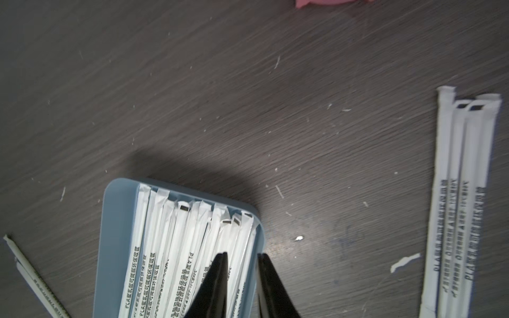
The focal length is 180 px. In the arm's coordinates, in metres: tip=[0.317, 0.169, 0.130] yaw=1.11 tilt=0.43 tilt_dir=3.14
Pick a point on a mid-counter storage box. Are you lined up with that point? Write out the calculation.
Mid-counter storage box: pixel (121, 192)
Where the gripper would land: (268, 197)
Gap right in the picture ≈ -0.170 m
Gap up in the picture ≈ 0.005 m
Picture right, in the arm's axes = (cos(yaw), sin(yaw)) = (cos(1.11), sin(1.11)) = (0.445, 0.896)
Picture up, in the arm's axes = (-sin(yaw), cos(yaw)) = (-0.896, 0.445)
Move = gap right * picture right + gap up * picture up = -0.170 * (0.445, 0.896) + 0.005 * (-0.896, 0.445) = (-0.080, -0.150) m
New position = tip + move = (0.317, 0.169) + (-0.080, -0.150) = (0.237, 0.019) m
Distance to move = sqrt((-0.080)^2 + (-0.150)^2) = 0.170 m
Lined up (within 0.02 m)? 0.170 >= 0.02, so no
